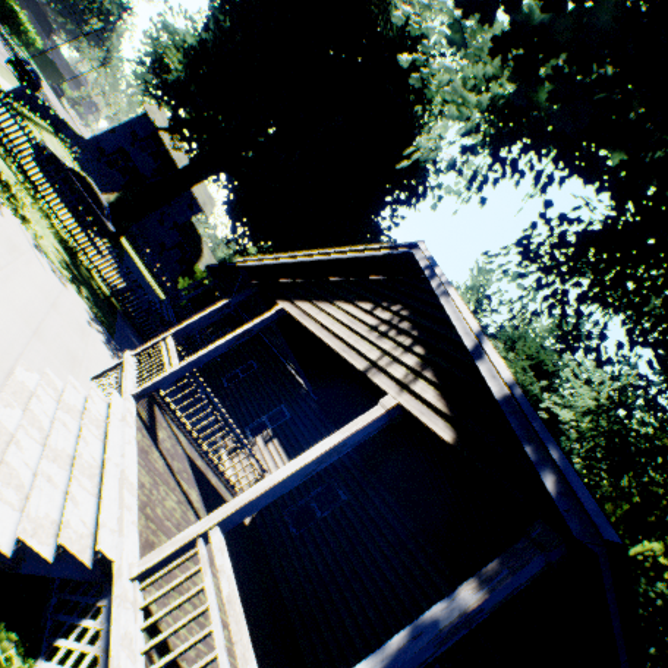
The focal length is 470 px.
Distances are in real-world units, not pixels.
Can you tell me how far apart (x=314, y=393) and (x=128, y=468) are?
7.57 m

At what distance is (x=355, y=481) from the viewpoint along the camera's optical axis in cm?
1182

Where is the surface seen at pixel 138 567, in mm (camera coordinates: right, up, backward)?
(-2060, -2498, -4872)

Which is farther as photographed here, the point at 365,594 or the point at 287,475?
the point at 365,594

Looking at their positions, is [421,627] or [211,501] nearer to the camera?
[421,627]

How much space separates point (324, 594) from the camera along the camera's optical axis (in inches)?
367

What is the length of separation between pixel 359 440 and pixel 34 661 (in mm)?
3853

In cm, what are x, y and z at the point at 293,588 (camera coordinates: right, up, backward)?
(-86, -559, -979)

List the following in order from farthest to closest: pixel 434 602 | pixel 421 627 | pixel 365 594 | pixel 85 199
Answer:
1. pixel 85 199
2. pixel 365 594
3. pixel 434 602
4. pixel 421 627

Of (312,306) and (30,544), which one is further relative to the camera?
(312,306)

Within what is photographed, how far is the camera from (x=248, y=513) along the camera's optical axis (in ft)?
16.7

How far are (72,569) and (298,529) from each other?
34.8ft

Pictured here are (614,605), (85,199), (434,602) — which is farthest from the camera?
(85,199)

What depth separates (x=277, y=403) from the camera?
1698 centimetres

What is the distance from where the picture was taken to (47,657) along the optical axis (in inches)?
183

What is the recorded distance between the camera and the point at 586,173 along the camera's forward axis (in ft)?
9.72

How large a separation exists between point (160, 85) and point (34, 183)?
2067 cm

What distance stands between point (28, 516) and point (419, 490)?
16.8 feet

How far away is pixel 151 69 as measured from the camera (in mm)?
36043

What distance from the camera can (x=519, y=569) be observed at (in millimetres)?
3110

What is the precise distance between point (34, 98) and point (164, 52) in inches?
386

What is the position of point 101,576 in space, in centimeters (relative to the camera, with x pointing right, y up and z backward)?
(-252, -267, -503)

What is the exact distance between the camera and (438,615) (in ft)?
10.1
